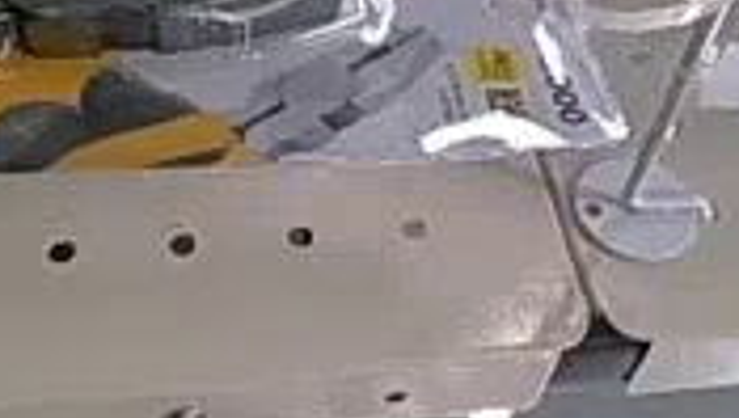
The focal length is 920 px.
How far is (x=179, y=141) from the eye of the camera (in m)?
0.144

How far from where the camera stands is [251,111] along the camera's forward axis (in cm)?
14.9

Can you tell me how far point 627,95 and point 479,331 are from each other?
3.75 inches

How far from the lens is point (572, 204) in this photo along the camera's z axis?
0.801 ft

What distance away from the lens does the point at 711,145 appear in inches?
10.34

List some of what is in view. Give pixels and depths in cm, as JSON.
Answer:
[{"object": "pliers", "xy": [69, 6], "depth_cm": 14.4}]

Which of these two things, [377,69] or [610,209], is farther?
[610,209]

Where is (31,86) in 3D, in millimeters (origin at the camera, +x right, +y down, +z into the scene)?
(-54, -20, 143)

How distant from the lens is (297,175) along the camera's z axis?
0.783ft

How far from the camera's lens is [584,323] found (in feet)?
0.726

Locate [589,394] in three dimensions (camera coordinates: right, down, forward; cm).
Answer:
(5.9, 5.0, 25.0)

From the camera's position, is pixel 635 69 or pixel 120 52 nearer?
pixel 120 52

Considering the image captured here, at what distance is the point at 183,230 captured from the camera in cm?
22.4

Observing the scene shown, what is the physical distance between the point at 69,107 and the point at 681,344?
0.156 meters

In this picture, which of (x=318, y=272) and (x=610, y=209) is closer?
(x=318, y=272)

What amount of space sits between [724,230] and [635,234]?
0.026 metres

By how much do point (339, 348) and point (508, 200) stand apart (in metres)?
0.063

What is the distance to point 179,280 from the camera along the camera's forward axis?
0.216 metres
